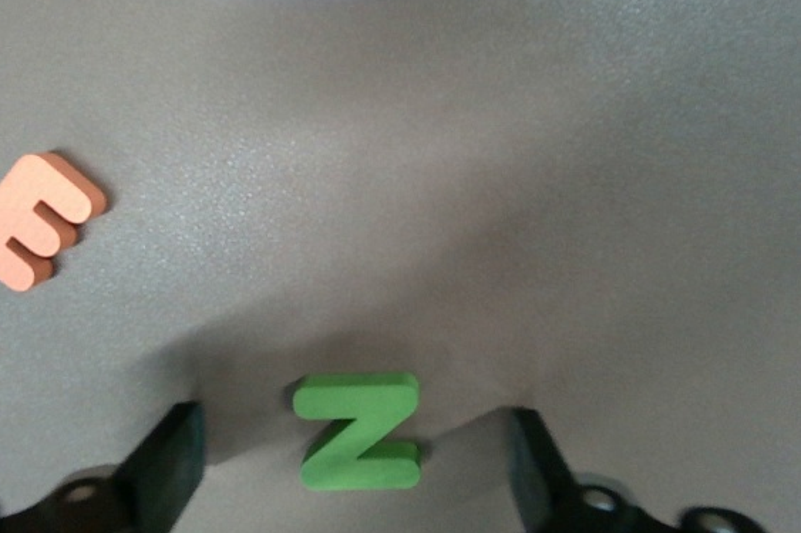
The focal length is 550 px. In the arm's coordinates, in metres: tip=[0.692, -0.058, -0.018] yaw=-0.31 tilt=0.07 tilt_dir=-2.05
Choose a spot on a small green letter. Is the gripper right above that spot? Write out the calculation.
Small green letter: pixel (366, 407)
Going straight down, the gripper lands at: (356, 437)
Error right in the image ≈ 0.005 m
Error up in the image ≈ 0.021 m
Image right, in the arm's axes = (cos(yaw), sin(yaw)) = (cos(-0.31), sin(-0.31)) = (0.952, -0.305)
Image up, in the arm's axes = (-sin(yaw), cos(yaw)) = (0.305, 0.952)
Move = error right × image right + error up × image up = 0.005 × (0.952, -0.305) + 0.021 × (0.305, 0.952) = (0.011, 0.018) m
Target = tip + move = (0.692, -0.058) + (0.011, 0.018) = (0.703, -0.040) m
Length of the move = √(0.011² + 0.018²) = 0.021 m
Lined up (within 0.02 m)? 0.021 ≥ 0.02, so no
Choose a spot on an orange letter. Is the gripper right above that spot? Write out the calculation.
Orange letter: pixel (22, 226)
Going straight down, the gripper lands at: (356, 437)
Error right in the image ≈ -0.077 m
Error up in the image ≈ 0.069 m
Image right, in the arm's axes = (cos(yaw), sin(yaw)) = (cos(-0.31), sin(-0.31)) = (0.952, -0.305)
Image up, in the arm's axes = (-sin(yaw), cos(yaw)) = (0.305, 0.952)
Move = error right × image right + error up × image up = -0.077 × (0.952, -0.305) + 0.069 × (0.305, 0.952) = (-0.052, 0.089) m
Target = tip + move = (0.692, -0.058) + (-0.052, 0.089) = (0.640, 0.031) m
Length of the move = √((-0.052)² + 0.089²) = 0.103 m
Lined up (within 0.02 m)? 0.103 ≥ 0.02, so no
